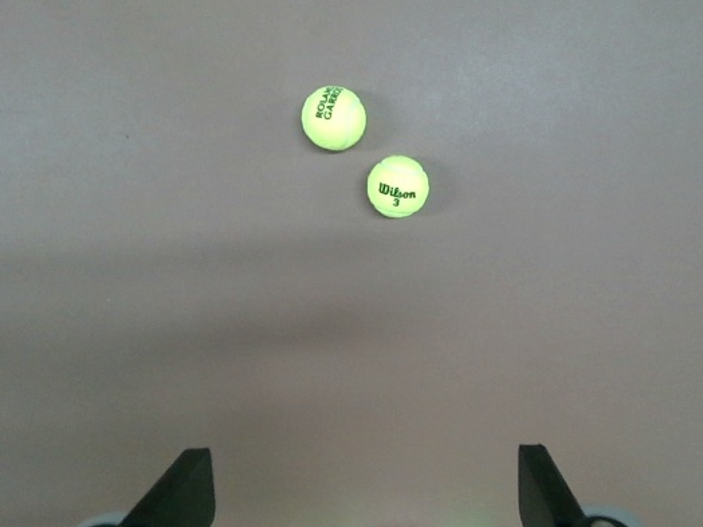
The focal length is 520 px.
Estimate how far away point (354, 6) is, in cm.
56.7
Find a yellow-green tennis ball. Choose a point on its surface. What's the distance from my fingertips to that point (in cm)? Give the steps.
Where the fingertips would meet: at (366, 455), depth ~ 16.4 cm
Yellow-green tennis ball: at (333, 110), depth ~ 52.8 cm
Forward = object depth - fingertip depth = 52.8 - 16.4 = 36.4 cm
Right of the fingertips ~ -5.7 cm
Down from the fingertips ~ -21.8 cm
Total distance = sqrt(forward**2 + right**2 + down**2) = sqrt(36.4**2 + (-5.7)**2 + (-21.8)**2) = 42.8 cm
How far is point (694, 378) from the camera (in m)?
0.662
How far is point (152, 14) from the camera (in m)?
0.568
